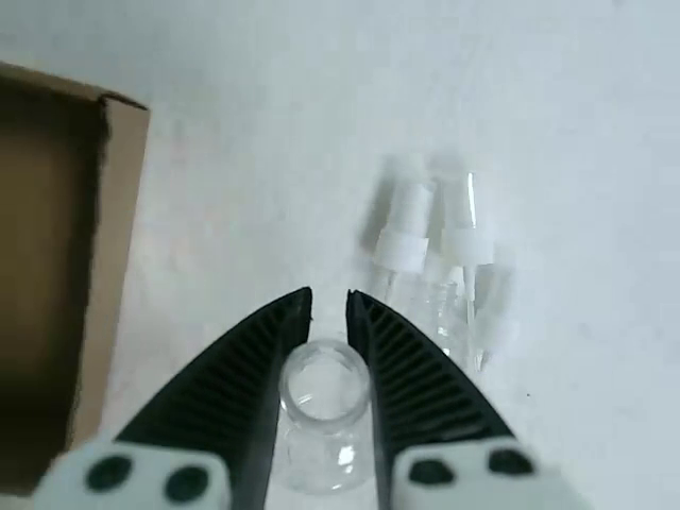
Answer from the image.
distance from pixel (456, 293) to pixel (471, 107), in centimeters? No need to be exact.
9 centimeters

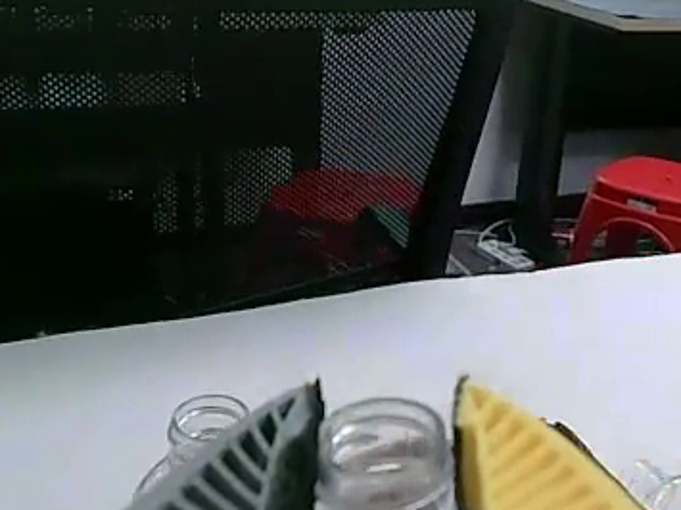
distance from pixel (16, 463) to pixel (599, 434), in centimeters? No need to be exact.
22 centimeters

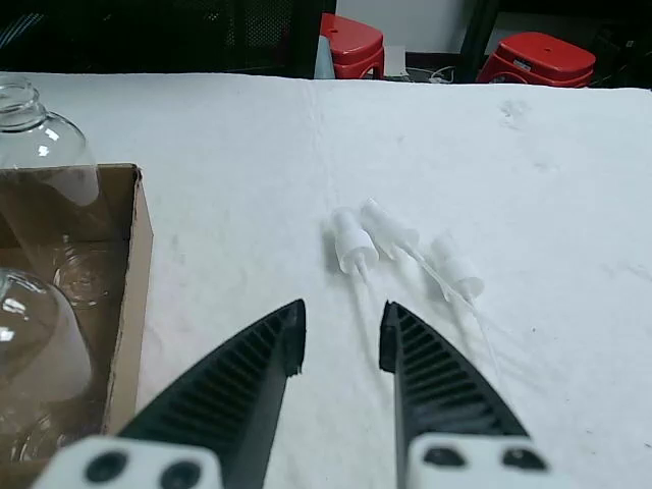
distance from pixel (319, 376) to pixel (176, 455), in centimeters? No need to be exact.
19 centimeters

